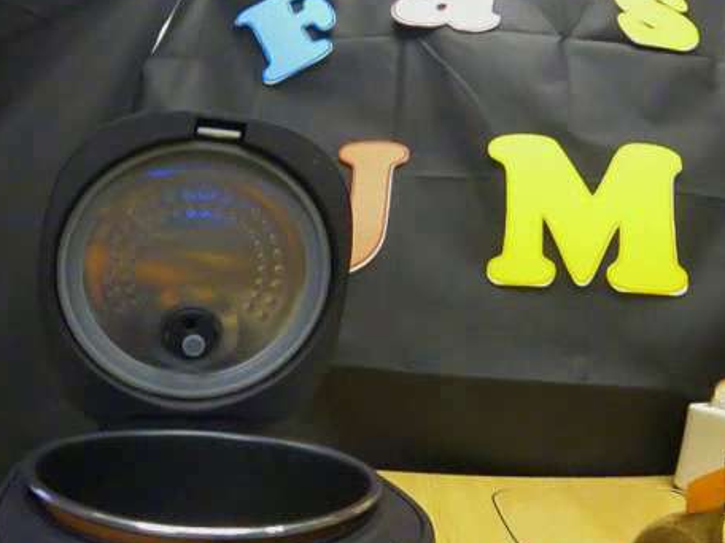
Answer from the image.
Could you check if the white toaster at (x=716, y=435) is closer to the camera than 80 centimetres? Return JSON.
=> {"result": true}
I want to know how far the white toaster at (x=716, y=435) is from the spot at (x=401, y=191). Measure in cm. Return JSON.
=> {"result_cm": 61}
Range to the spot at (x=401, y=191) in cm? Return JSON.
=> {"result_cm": 77}
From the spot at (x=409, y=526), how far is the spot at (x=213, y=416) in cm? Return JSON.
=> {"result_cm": 17}
